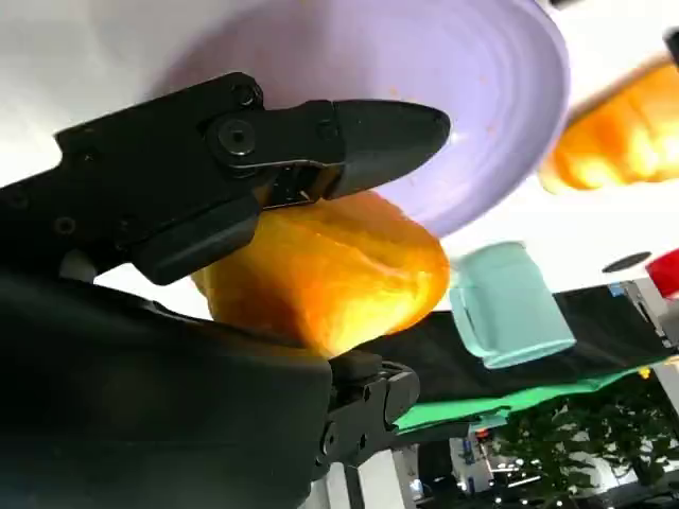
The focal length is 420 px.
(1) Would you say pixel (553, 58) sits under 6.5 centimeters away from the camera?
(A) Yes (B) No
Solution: (B) No
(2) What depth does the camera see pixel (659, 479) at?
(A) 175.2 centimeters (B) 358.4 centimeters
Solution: (B) 358.4 centimeters
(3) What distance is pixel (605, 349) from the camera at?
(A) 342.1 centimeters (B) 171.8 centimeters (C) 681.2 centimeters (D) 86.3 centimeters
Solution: (D) 86.3 centimeters
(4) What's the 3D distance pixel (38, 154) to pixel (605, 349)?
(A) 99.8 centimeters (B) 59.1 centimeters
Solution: (A) 99.8 centimeters
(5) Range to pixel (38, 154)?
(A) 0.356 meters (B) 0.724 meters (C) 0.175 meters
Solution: (C) 0.175 meters
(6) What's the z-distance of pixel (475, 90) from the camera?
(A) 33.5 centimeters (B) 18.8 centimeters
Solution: (B) 18.8 centimeters
